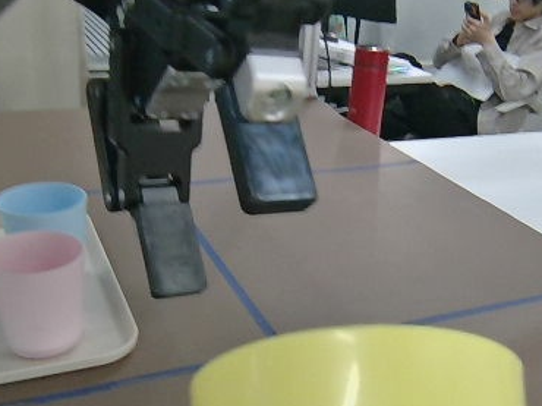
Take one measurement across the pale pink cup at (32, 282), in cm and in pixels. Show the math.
True span ~ 9.9 cm
Edge pixels: (32, 232), (32, 356)
Span in pixels = 356 - 232 = 124 px
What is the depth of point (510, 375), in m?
0.119
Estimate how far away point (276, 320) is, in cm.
61.7
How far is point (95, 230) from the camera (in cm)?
75.4
